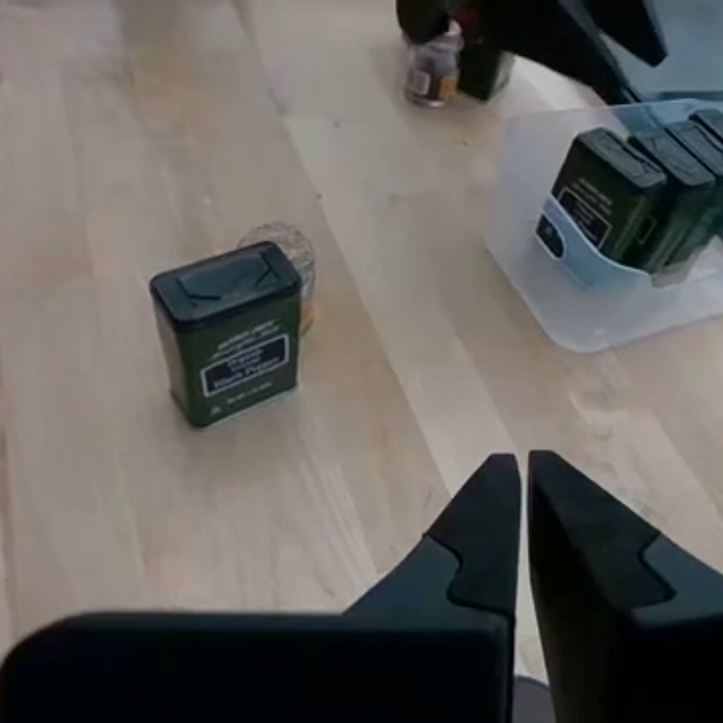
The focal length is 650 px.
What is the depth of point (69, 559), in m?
0.27
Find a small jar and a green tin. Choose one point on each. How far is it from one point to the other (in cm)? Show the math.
Small jar: at (424, 89), depth ≈ 52.6 cm
Green tin: at (227, 300), depth ≈ 26.8 cm
Difference in the image plane ≈ 20.7 cm
Depth difference = 52.6 - 26.8 = 25.8 cm
Straight-line distance = √(difference in the image plane² + depth difference²) = √(20.7² + 25.8²) = 33.1 cm
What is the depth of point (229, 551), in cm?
28.7
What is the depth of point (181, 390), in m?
0.30
